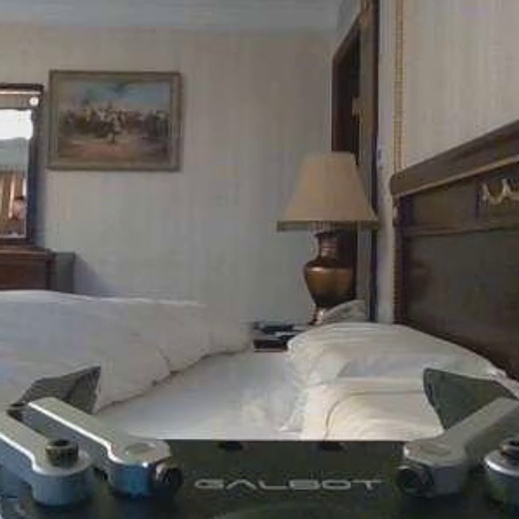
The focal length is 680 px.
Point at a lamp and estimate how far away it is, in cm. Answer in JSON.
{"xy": [330, 203], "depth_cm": 267.0}
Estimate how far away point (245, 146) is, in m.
4.08
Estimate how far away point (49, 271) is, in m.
3.57
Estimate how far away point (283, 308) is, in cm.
404.1
